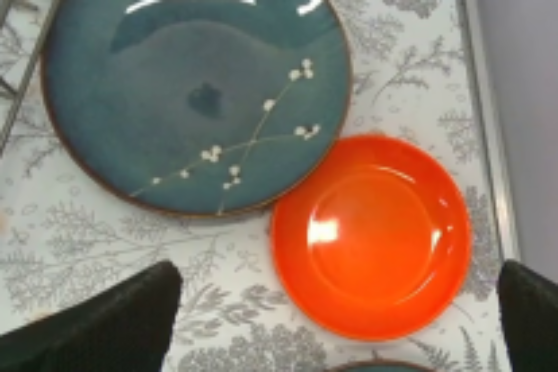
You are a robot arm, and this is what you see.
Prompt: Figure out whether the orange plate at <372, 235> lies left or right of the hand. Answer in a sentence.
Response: To line up with the orange plate at <372, 235>, the gripper must shift right.

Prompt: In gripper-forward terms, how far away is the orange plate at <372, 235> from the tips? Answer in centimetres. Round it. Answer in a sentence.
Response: Ignoring sideways offset, the orange plate at <372, 235> is ahead of the fingertips along the gripper's axis by 17 cm.

